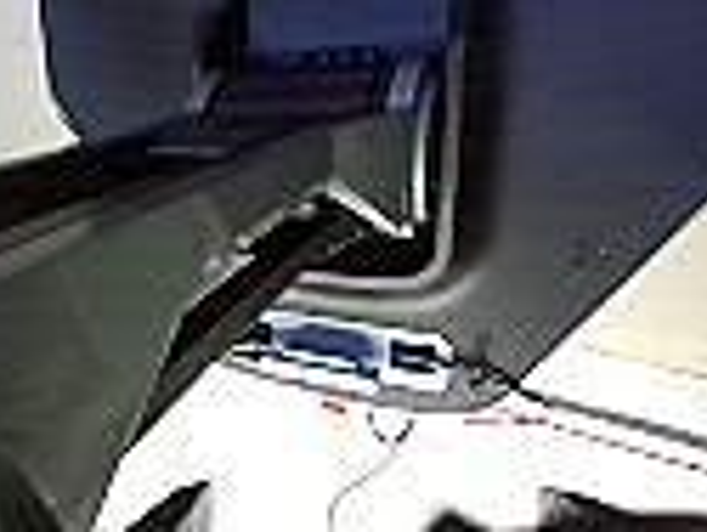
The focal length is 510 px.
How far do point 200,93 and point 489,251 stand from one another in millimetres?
251

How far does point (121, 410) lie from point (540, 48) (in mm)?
346

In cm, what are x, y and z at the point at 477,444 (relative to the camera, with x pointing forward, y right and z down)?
(83.7, 19.6, 28.5)

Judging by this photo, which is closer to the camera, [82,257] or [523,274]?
[82,257]

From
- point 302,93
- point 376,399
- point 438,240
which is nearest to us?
point 302,93

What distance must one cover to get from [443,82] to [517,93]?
0.056 meters

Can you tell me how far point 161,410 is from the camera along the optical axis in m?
0.164

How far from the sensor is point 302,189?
228 mm

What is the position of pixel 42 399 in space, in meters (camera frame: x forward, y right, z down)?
(0.101, -0.065, 0.028)

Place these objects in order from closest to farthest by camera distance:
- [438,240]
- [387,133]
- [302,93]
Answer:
[387,133] < [302,93] < [438,240]

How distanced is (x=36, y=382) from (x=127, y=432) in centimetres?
3.2

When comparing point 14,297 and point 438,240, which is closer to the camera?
point 14,297

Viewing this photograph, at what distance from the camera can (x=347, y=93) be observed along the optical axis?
0.323m

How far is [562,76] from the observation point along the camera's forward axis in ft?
1.167

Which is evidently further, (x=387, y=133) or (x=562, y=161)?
(x=562, y=161)

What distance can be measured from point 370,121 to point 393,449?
2.531ft

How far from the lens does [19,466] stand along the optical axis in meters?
0.094

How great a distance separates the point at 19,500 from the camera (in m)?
0.095

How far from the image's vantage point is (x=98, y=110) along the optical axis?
508 mm

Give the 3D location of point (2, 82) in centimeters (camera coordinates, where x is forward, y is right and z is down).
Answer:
(100.9, -73.9, -39.0)

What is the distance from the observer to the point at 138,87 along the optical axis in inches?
19.00

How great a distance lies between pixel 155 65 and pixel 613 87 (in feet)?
1.251

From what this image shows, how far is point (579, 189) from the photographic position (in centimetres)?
37.4
